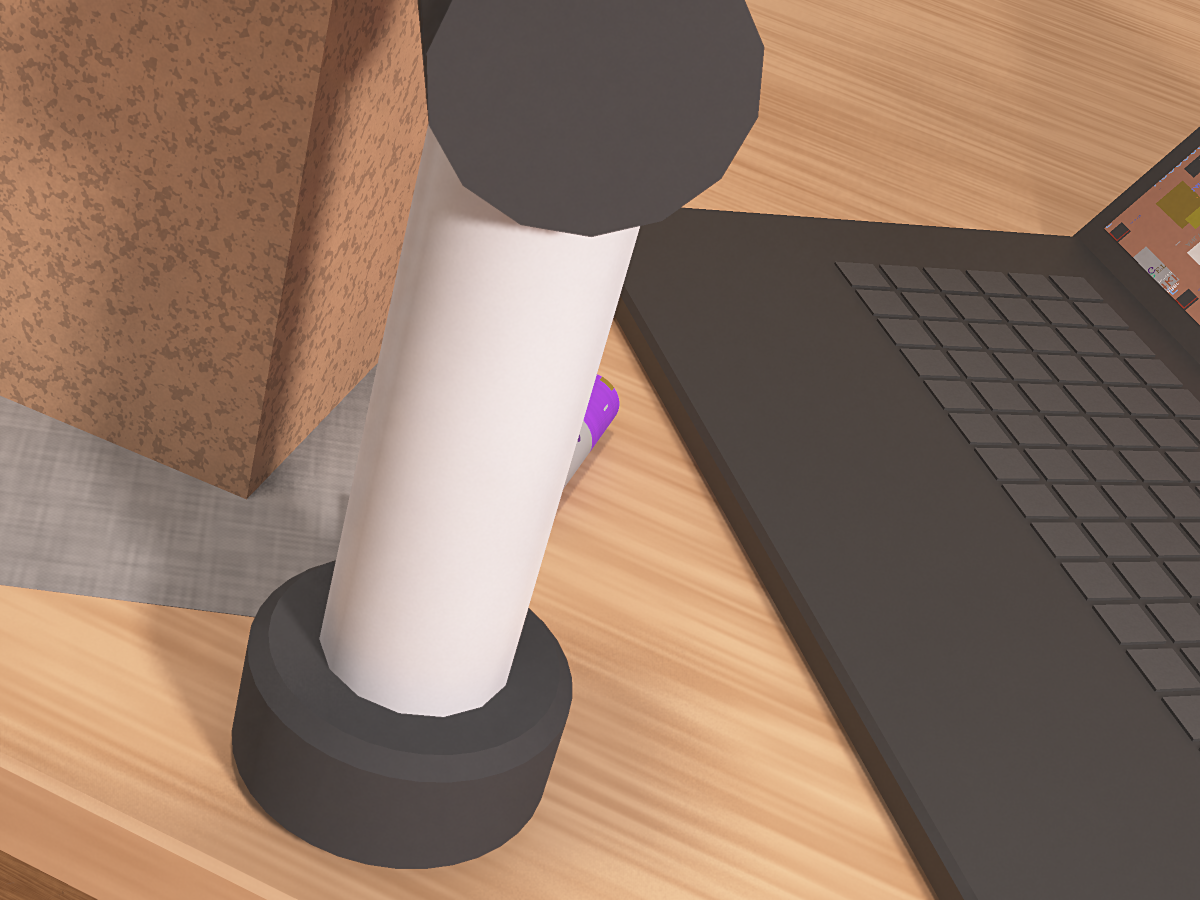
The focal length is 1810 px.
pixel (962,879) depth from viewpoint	42.3 cm
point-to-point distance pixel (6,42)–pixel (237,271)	7.8 cm
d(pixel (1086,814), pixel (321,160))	24.9 cm
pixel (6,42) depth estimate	44.4 cm
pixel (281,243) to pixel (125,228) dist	4.4 cm
